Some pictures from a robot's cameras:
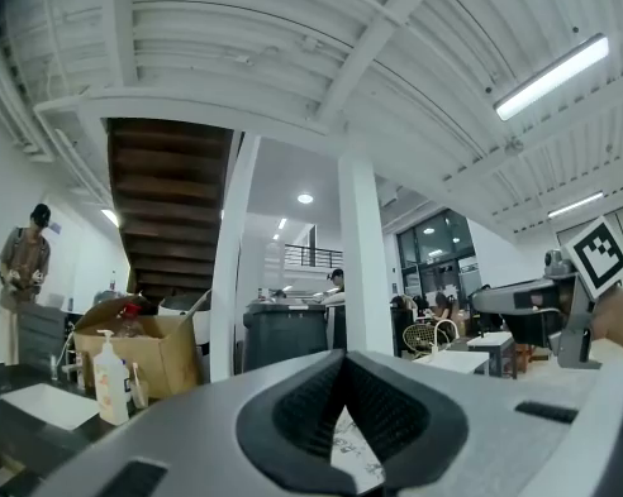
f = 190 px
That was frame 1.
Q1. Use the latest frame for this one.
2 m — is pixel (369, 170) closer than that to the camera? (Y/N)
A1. Y.

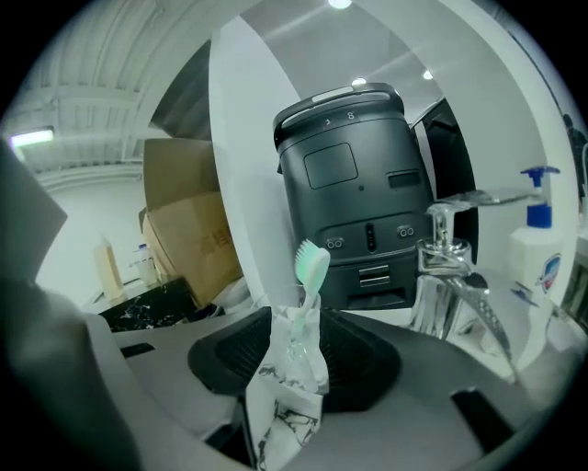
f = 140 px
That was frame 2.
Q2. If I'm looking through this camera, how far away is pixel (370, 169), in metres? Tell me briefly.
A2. Estimated at 0.37 m.

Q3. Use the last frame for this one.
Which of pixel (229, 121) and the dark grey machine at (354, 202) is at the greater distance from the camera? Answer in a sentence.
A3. Pixel (229, 121) is deeper.

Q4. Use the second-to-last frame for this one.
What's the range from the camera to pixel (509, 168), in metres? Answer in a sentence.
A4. Pixel (509, 168) sits about 1.70 m away.

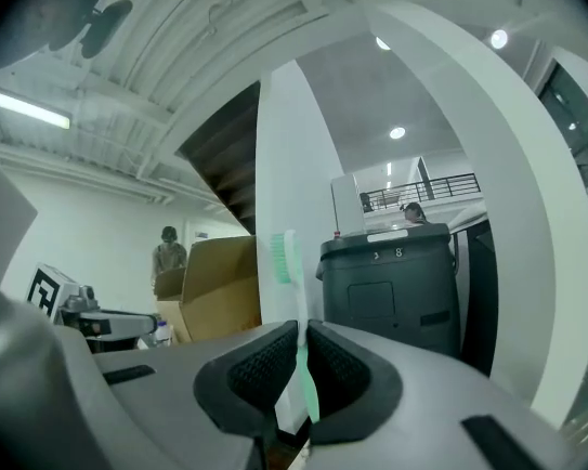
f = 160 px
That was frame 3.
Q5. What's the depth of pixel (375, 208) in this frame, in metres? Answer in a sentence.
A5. The camera is 6.04 m from pixel (375, 208).

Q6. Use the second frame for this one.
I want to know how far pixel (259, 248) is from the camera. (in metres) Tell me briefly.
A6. Around 0.58 m.

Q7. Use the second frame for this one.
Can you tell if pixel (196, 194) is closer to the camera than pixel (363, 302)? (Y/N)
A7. N.

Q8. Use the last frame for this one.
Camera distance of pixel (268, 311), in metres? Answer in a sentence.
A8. It's 0.64 m away.

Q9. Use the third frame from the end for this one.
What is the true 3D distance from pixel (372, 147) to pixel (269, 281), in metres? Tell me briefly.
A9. ~1.87 m

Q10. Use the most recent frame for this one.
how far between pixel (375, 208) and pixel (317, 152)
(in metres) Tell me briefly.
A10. 5.35 m or so.

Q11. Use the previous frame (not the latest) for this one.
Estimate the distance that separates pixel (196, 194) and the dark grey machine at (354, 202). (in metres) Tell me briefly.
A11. About 0.69 m apart.

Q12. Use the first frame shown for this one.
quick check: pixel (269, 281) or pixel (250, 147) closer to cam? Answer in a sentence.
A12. It's pixel (250, 147).

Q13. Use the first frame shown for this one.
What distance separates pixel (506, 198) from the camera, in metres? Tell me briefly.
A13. Approximately 2.29 m.

